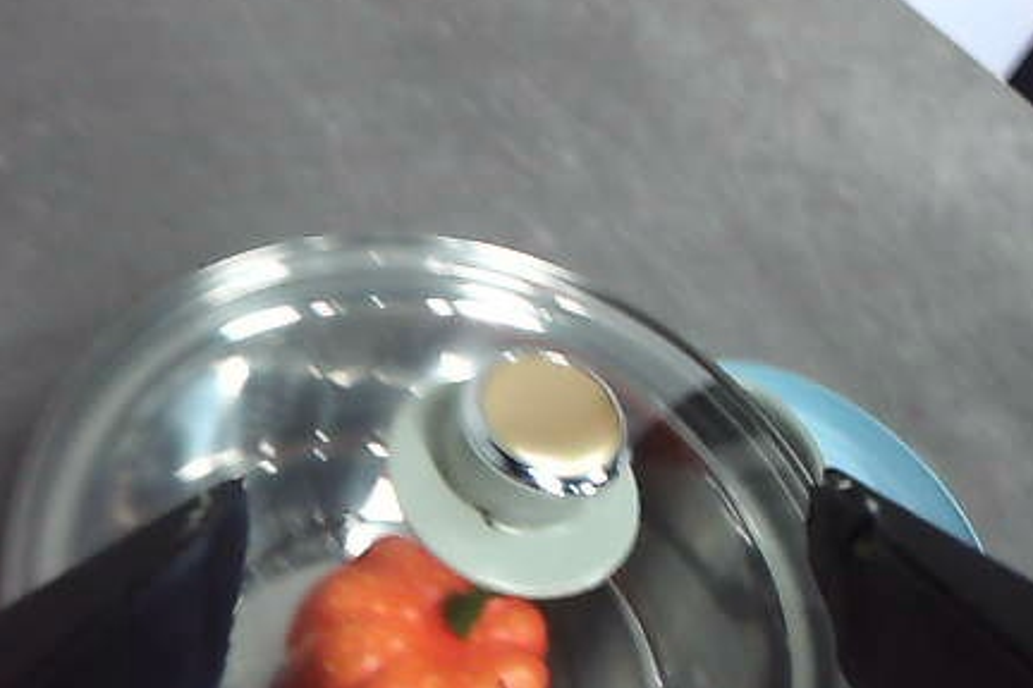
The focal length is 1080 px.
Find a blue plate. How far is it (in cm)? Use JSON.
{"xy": [857, 445], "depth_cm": 58.3}
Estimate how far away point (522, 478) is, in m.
0.259
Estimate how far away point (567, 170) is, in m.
0.699
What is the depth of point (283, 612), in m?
0.388
